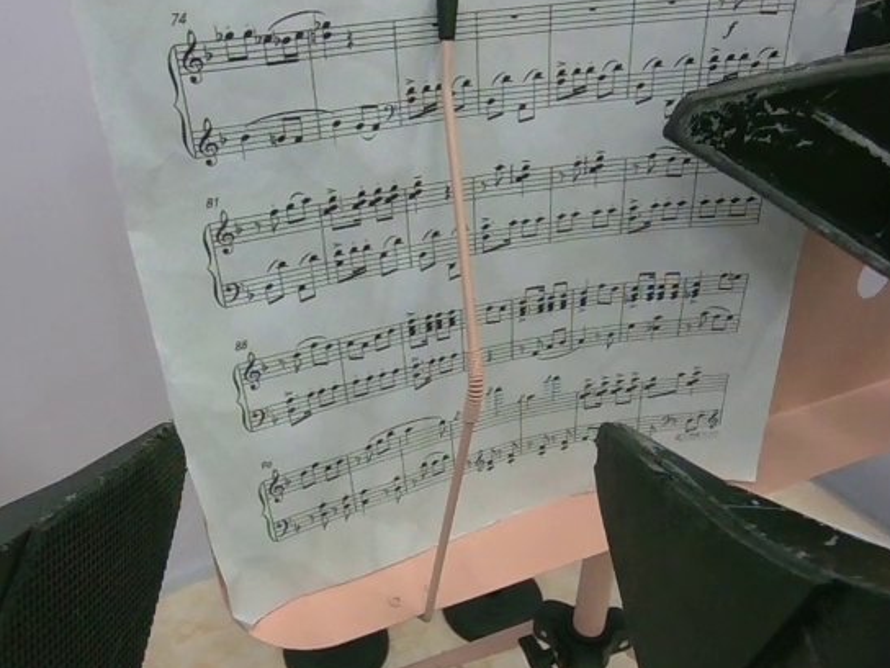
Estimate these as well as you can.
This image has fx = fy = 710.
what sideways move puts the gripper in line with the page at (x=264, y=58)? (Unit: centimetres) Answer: 3.2cm left, roughly.
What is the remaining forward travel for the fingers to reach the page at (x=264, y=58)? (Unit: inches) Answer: It's 3.5in.
